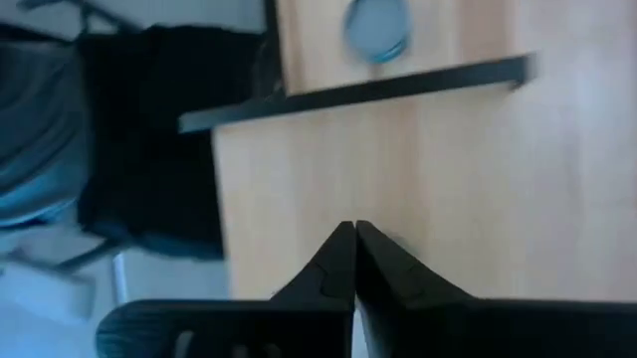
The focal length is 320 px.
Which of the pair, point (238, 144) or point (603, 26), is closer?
point (238, 144)

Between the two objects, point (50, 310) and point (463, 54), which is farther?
point (50, 310)

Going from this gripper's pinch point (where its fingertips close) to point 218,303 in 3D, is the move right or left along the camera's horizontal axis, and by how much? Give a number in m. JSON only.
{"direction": "left", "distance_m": 0.022}

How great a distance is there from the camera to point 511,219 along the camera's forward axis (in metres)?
0.296

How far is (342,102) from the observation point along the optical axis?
0.164 meters

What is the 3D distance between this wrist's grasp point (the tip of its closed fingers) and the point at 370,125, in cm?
10.4

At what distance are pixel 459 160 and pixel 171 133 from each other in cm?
57.2

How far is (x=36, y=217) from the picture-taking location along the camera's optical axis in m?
0.646

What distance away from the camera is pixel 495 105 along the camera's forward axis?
0.294 m

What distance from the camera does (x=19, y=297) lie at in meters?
0.672

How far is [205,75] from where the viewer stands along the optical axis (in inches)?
25.35

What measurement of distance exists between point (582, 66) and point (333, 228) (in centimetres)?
25.4

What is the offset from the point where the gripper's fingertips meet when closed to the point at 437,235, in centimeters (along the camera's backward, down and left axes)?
(-21.2, 3.6, -10.3)

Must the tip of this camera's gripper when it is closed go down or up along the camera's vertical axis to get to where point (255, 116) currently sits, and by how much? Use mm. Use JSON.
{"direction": "up", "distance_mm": 56}

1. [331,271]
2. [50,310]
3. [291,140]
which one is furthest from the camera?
[50,310]

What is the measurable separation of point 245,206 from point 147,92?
1.859 ft

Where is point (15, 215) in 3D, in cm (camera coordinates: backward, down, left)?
(-58.2, 6.3, 56.3)

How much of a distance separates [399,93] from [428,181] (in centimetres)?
18.5

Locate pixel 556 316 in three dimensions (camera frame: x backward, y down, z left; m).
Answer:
(-0.034, 0.015, -0.025)

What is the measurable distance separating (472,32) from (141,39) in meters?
0.665

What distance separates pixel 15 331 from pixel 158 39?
7.472ft

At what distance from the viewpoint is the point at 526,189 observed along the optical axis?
29.0cm

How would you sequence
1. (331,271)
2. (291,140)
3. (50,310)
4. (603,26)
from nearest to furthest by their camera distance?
1. (331,271)
2. (291,140)
3. (603,26)
4. (50,310)

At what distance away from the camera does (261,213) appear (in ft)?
0.736

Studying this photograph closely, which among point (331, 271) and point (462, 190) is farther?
point (462, 190)

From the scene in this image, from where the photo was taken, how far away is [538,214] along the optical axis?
0.288 meters

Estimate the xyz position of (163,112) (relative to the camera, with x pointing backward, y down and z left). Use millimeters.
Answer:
(-659, -140, 329)
